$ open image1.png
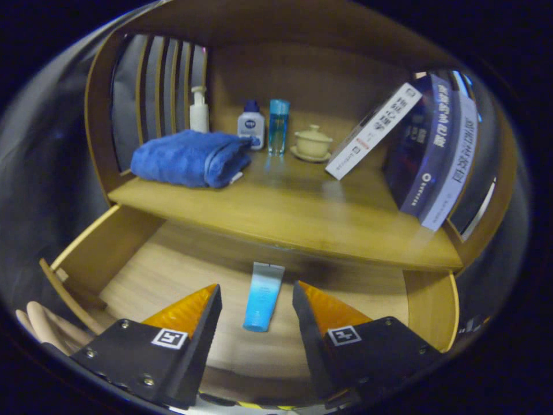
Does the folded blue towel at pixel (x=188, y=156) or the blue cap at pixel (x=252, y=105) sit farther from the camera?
the blue cap
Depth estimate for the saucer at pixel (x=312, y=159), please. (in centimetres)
36 cm
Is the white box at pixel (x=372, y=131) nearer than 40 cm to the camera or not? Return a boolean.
true
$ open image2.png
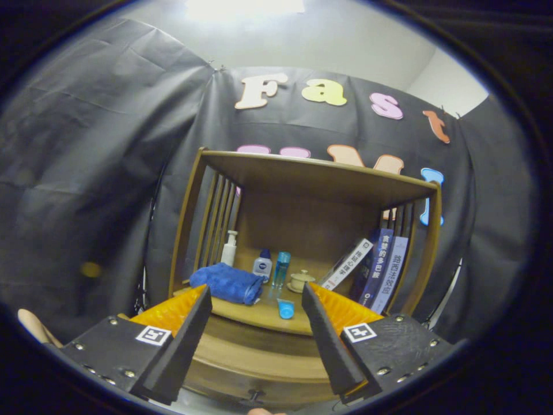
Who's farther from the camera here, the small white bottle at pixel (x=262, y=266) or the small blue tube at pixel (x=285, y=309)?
the small white bottle
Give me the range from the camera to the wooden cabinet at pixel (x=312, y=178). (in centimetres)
47 cm
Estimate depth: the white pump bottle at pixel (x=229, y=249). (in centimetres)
60 cm
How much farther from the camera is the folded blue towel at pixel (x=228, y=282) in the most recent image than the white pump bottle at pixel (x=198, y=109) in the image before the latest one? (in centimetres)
6 cm
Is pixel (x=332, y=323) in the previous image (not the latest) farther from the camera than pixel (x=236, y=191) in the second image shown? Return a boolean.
false
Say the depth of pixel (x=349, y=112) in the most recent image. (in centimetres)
83 cm
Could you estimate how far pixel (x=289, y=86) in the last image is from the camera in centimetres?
93 cm
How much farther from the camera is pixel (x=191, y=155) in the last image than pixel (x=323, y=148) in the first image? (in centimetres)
44 cm
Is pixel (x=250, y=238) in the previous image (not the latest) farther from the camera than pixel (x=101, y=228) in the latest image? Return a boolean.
false
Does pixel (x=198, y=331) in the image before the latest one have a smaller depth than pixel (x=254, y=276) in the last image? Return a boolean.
true
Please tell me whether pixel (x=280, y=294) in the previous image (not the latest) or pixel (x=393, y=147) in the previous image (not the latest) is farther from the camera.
pixel (x=393, y=147) in the previous image (not the latest)
